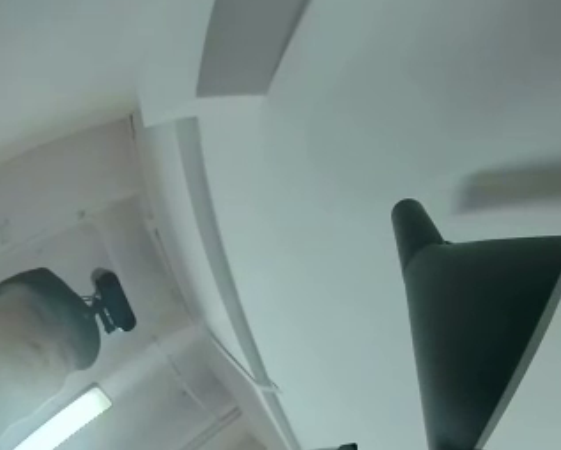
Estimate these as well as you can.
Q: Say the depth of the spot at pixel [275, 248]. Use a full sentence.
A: The camera is separated from the spot at pixel [275, 248] by 28.5 inches.
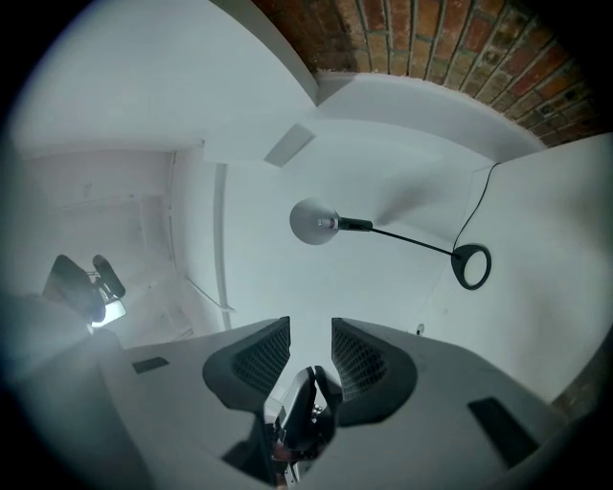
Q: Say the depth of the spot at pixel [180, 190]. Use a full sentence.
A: The camera is separated from the spot at pixel [180, 190] by 40.0 inches.
